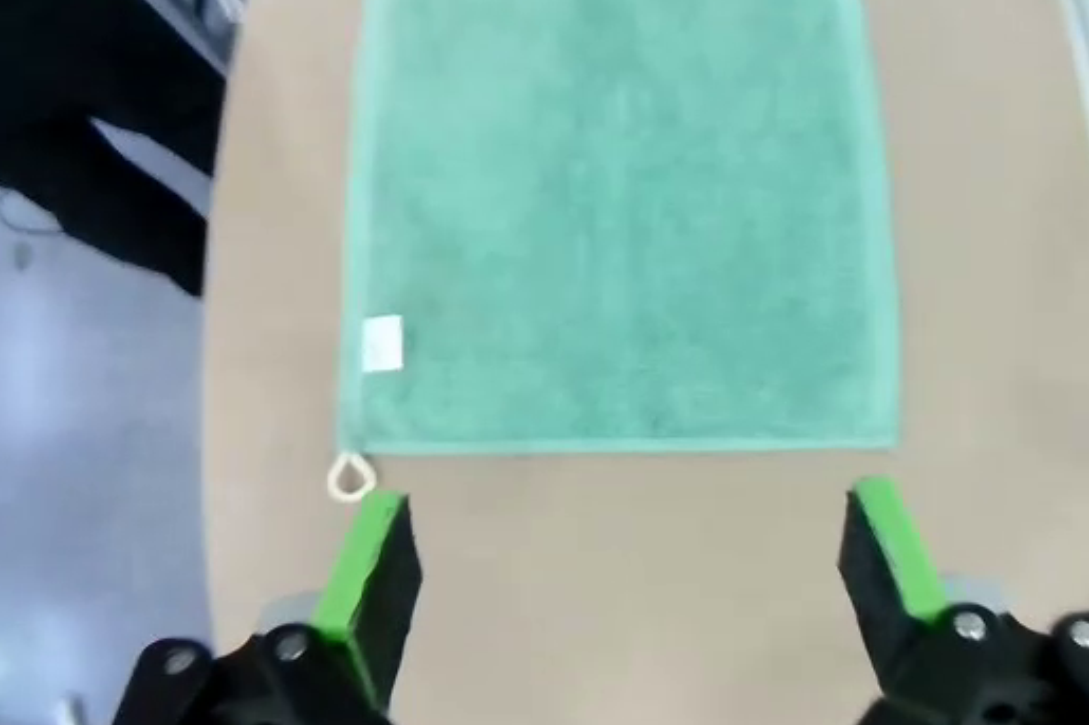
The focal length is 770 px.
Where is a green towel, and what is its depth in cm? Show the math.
Position in the image: (620, 214)
Opposite edges: (350, 191), (887, 183)
Span in pixels = √((887 - 350)² + (191 - 183)²) = 537 px
Actual span ≈ 33.9 cm
Distance = focal length × actual span / span in pixels = 770 × 33.9 / 537 = 48.6 cm
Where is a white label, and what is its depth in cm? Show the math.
Position in the image: (381, 343)
Opposite edges: (382, 315), (382, 370)
Span in pixels = 370 - 315 = 55 px
Actual span ≈ 3.4 cm
Distance = focal length × actual span / span in pixels = 770 × 3.4 / 55 = 47.6 cm
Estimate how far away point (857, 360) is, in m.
0.430
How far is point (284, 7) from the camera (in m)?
0.507
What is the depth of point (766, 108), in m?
0.457
